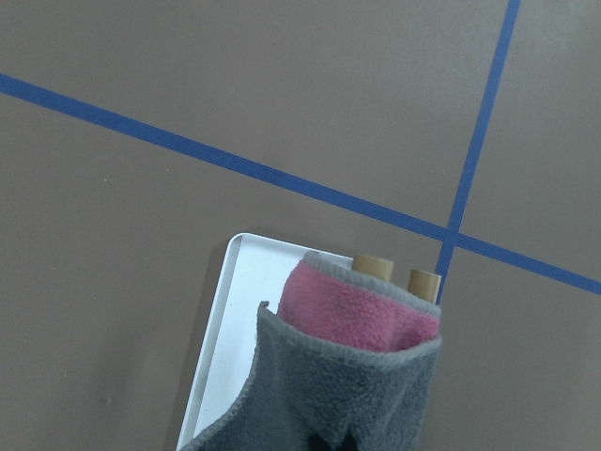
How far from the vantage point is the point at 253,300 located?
27.9 cm

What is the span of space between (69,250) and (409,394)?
0.209 meters

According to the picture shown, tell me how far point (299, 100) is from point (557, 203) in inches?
8.71

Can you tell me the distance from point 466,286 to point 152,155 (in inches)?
9.29

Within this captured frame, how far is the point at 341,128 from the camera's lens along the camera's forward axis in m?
0.295

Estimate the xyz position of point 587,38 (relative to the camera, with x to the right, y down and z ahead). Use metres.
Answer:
(0.231, -0.153, 0.350)

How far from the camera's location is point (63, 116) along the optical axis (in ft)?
0.818

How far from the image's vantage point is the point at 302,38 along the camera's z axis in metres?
0.287

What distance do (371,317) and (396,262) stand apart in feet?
0.650

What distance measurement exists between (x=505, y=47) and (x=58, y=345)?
36.6cm

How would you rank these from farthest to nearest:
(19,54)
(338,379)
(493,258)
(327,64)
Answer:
(493,258), (327,64), (19,54), (338,379)

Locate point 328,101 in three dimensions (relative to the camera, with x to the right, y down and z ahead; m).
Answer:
(0.018, -0.085, 0.292)

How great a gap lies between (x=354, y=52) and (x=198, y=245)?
0.166m

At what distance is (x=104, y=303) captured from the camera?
0.842 ft

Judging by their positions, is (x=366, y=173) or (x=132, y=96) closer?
(x=132, y=96)

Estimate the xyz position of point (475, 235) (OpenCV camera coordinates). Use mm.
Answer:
(130, 5, 325)

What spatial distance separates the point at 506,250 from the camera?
1.088ft

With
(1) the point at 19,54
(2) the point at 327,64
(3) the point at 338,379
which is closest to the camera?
(3) the point at 338,379

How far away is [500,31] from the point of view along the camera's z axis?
328 mm

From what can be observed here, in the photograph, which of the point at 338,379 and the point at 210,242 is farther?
the point at 210,242

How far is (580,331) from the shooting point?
352mm

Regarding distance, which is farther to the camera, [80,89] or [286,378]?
[80,89]

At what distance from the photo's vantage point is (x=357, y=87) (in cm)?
29.7
